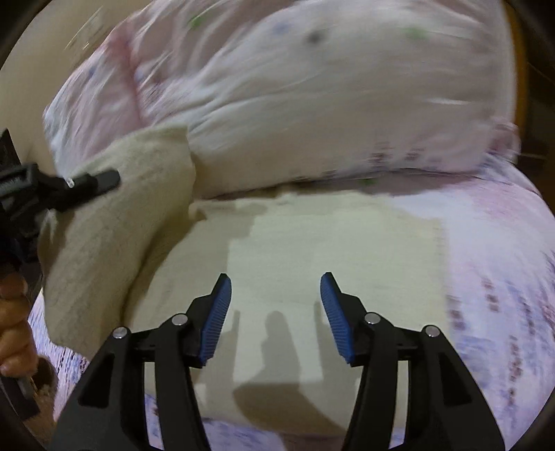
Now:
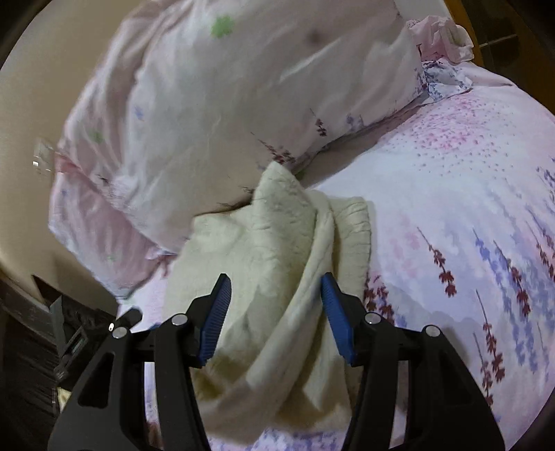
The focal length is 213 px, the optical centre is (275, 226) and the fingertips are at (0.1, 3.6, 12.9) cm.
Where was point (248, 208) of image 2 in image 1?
[325, 193]
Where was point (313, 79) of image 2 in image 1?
[437, 114]
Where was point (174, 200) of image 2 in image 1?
[248, 136]
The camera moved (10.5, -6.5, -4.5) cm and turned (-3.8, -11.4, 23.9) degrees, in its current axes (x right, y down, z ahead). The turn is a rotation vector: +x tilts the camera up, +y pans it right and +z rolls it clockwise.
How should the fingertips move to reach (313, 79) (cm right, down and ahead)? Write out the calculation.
Same point in image 1: (437, 114)
Lens distortion: too large to triangulate
Depth by eye: about 15.5 cm
Right of the camera: about 3.3 cm
Down from the camera: about -13.1 cm
From the fingertips = (right, down, depth) - fingertips = (3.3, -13.1, 15.5) - (0.1, 3.6, 12.9) = (3.2, -16.7, 2.6) cm
Between the fingers? no
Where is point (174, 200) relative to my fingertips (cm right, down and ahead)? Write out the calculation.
Same point in image 1: (248, 136)
Lens distortion: too large to triangulate
Depth by eye: about 25.9 cm
Right of the camera: about -13.5 cm
Down from the camera: about -3.4 cm
From the fingertips = (right, down, depth) - fingertips = (-13.5, -3.4, 25.9) - (0.1, 3.6, 12.9) = (-13.6, -7.0, 13.0) cm
Between the fingers? no
